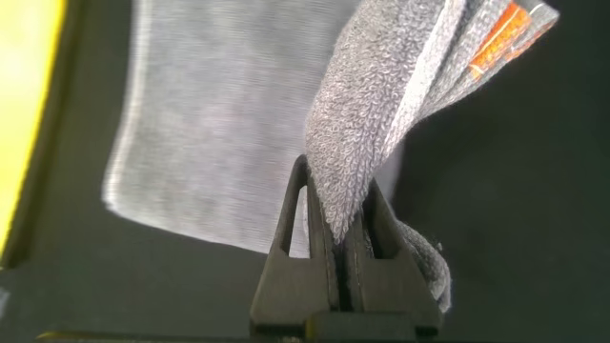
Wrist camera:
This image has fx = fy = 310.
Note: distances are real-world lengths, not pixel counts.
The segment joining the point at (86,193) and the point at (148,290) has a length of 8.8 cm.
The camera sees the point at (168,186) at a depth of 22.9 cm.
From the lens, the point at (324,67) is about 21.7 cm away.
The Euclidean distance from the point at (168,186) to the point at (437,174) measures 19.9 cm.
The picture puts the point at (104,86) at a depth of 23.1 cm.
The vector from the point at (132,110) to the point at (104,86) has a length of 3.1 cm.
